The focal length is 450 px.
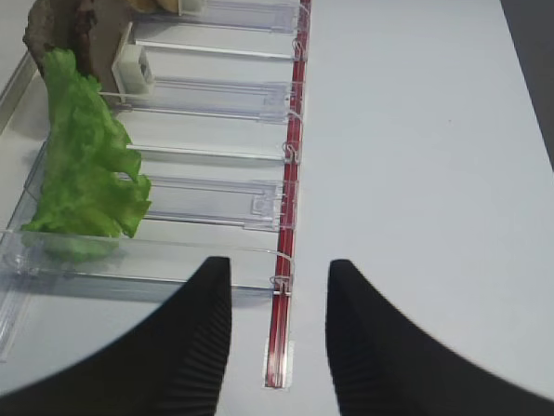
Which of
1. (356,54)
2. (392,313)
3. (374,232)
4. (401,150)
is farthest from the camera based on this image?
(356,54)

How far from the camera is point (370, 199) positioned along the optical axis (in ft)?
1.085

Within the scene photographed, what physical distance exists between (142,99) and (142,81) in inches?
0.78

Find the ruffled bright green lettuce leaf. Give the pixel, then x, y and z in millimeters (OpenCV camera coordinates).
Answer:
[85,160], at (-108, -27, 259)

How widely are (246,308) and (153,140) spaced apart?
6.11 inches

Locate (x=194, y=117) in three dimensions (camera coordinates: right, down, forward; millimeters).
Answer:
(-67, -74, 369)

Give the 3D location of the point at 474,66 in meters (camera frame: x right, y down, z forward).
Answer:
(0.179, -0.128, 0.407)

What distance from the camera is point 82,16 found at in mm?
295

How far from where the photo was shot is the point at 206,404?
0.094 metres

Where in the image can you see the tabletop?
(422, 146)

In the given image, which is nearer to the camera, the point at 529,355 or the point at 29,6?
the point at 529,355

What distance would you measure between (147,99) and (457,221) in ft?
0.859

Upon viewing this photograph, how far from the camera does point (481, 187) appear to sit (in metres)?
0.338

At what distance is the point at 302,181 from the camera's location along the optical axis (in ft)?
1.109

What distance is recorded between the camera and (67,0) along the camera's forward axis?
316 millimetres

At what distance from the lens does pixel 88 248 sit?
286mm

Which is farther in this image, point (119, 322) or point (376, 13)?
point (376, 13)

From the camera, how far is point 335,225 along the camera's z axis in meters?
0.319

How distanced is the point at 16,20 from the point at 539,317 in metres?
0.492
